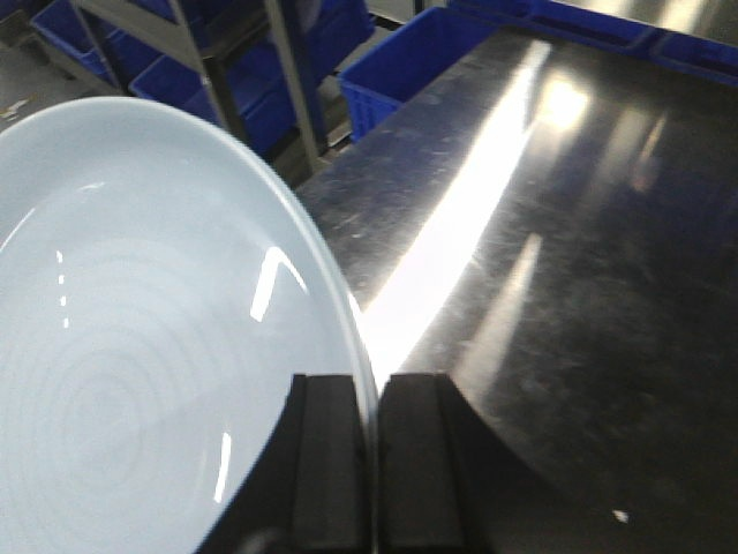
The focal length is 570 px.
Measured from the camera, pixel <150, 194> sits behind pixel <409, 436> by 75 millimeters.
Of pixel <314, 277> and pixel <119, 354>, the one with the larger depth is pixel <119, 354>.
In this photo, of pixel <416, 532> and pixel <175, 462>, the one closer to the camera is pixel <416, 532>.
Pixel <328, 342> has a depth from the camera of 144 millimeters.
